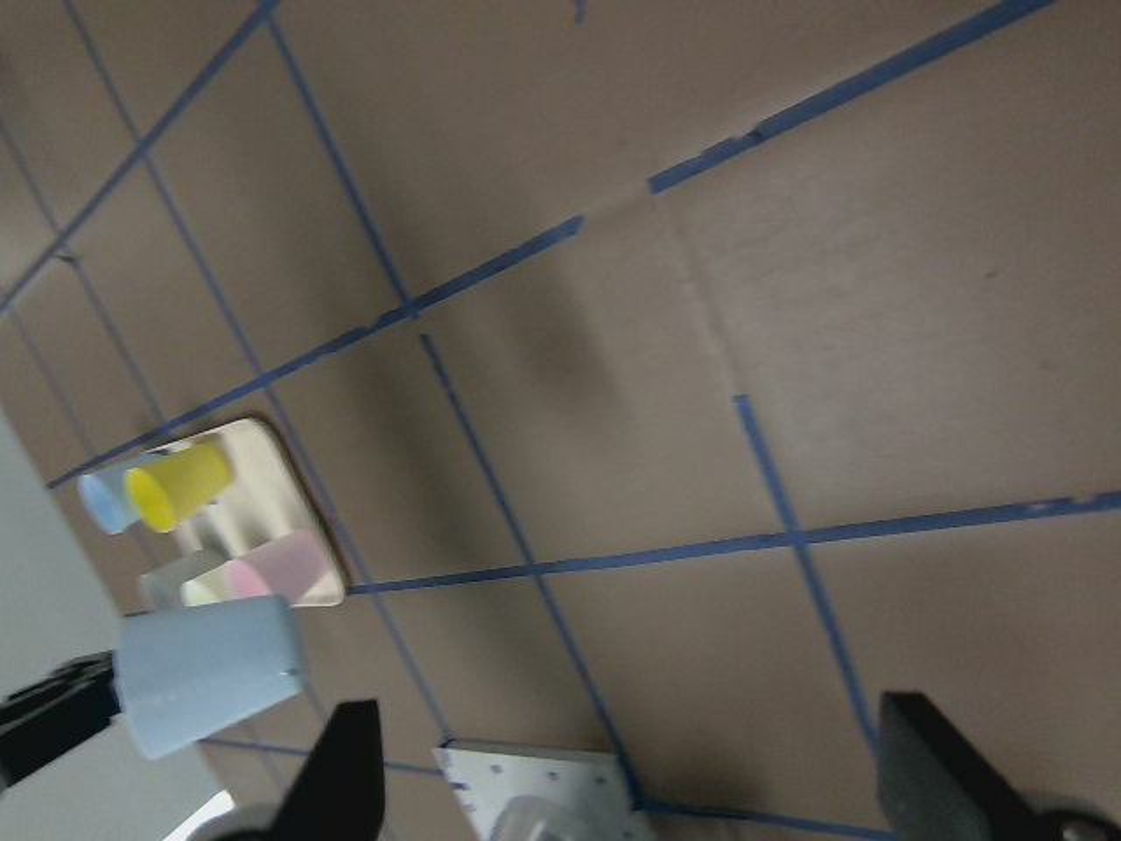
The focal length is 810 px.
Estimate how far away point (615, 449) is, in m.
0.540
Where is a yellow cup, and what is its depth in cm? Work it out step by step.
Location: (172, 486)
Edge pixels: (167, 456), (194, 510)
Apparent size = sqrt((194 - 167)**2 + (510 - 456)**2) = 60 px
Real size ~ 5.1 cm
Distance from the camera = focal length * real size / apparent size = 810 * 5.1 / 60 = 68.8 cm
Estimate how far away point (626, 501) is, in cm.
55.3
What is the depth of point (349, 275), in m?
0.590
